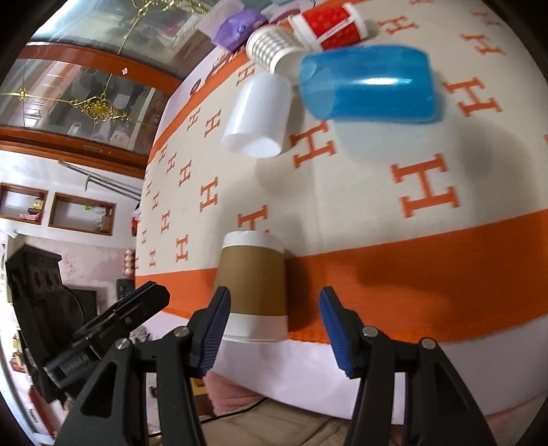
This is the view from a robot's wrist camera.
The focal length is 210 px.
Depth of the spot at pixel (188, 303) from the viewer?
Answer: The depth is 30.1 centimeters.
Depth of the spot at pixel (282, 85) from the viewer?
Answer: The depth is 18.1 centimeters.
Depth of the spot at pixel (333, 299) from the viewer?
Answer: The depth is 10.4 centimeters.
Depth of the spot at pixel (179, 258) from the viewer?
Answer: The depth is 33.4 centimeters.
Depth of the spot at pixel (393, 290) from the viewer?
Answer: The depth is 12.9 centimeters.
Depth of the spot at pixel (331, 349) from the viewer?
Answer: The depth is 15.3 centimeters.
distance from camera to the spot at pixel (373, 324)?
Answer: 13.4 centimeters.
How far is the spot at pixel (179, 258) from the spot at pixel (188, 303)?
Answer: Roughly 8.1 centimeters in a straight line.
